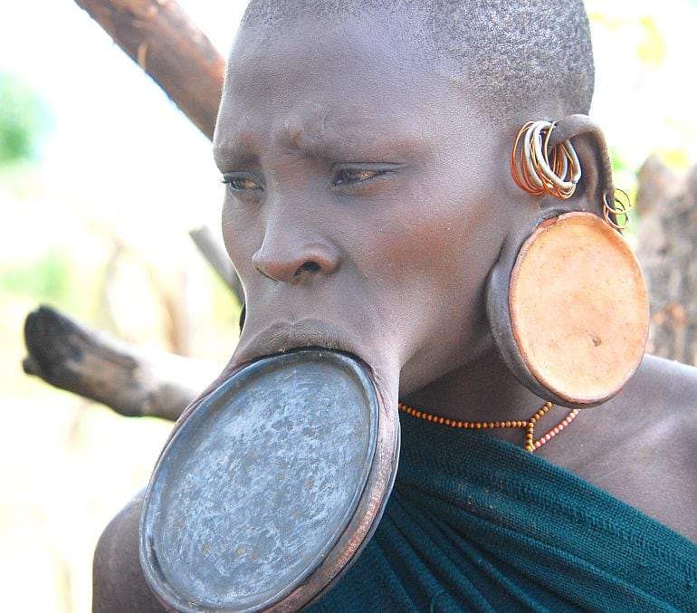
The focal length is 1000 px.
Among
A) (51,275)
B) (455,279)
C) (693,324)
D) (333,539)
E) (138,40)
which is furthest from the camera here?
(51,275)

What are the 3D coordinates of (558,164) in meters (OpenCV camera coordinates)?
(0.38, -0.26, 1.81)

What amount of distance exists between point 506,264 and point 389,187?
0.84 ft

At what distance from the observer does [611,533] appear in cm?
190

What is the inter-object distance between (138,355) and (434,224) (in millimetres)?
1583

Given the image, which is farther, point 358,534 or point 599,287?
point 599,287

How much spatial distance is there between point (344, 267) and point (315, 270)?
0.16 ft

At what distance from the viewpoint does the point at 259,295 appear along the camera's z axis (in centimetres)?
169

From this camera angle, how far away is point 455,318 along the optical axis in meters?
1.73

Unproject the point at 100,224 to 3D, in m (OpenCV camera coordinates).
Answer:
(-3.54, -1.17, 14.19)

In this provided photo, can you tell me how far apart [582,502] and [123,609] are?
3.01 ft

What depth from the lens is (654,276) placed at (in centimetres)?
366

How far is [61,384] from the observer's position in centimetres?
296

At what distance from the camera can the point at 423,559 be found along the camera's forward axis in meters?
1.94

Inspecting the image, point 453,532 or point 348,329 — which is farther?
point 453,532

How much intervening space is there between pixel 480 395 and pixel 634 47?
2.63 meters

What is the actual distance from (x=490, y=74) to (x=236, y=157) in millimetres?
461

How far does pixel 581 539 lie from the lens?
74.5 inches

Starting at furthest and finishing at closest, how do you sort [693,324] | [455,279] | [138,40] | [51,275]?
[51,275], [693,324], [138,40], [455,279]

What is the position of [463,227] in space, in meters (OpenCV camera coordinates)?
(0.19, -0.13, 1.69)

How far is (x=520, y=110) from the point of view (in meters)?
1.78

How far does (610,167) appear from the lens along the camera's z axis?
1.84m

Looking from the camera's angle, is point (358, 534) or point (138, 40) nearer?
point (358, 534)
